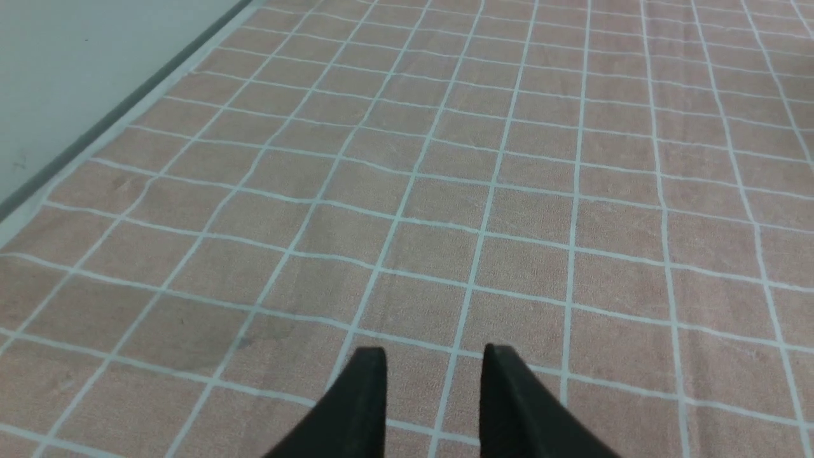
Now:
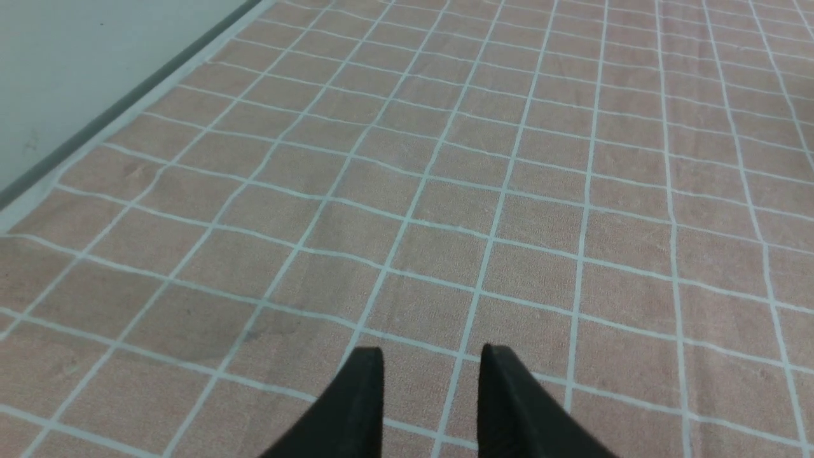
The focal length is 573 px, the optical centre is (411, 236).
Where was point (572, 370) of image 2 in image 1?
[567, 360]
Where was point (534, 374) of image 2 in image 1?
[531, 367]
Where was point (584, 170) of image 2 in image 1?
[572, 160]
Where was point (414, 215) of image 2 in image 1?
[405, 213]
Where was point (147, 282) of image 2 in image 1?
[139, 294]
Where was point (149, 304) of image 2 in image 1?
[142, 316]
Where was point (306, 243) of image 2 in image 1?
[297, 247]
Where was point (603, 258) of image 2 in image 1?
[594, 247]
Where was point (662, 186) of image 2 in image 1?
[652, 171]
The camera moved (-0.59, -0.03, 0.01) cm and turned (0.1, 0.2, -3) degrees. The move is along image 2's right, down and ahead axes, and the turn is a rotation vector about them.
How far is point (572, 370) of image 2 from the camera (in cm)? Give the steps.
Same point in image 1: (567, 360)
Lens distortion: small
Without the rotation = (567, 360) rotated by (-0.1, -0.2, 3) degrees = (558, 369)
Disparity in x = 558 - 572 = -14 px
Pixels from centre = 558 - 411 = 147 px
Depth = (focal length × move right - pixels from centre × move ahead) / disparity = (573 × (-0.59) - 147 × 0.01) / (-14) = (-338.07 - 1.47) / (-14) = -339.54 / (-14) = 24.3 cm
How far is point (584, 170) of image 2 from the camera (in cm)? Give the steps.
Same point in image 1: (572, 160)
Lens distortion: small
Without the rotation = (572, 160) rotated by (-0.1, -0.2, 3) degrees = (574, 170)
Disparity in x = 574 - 584 = -10 px
Pixels from centre = 574 - 411 = 163 px
Depth = (focal length × move right - pixels from centre × move ahead) / disparity = (573 × (-0.59) - 163 × 0.01) / (-10) = (-338.07 - 1.63) / (-10) = -339.7 / (-10) = 34.0 cm
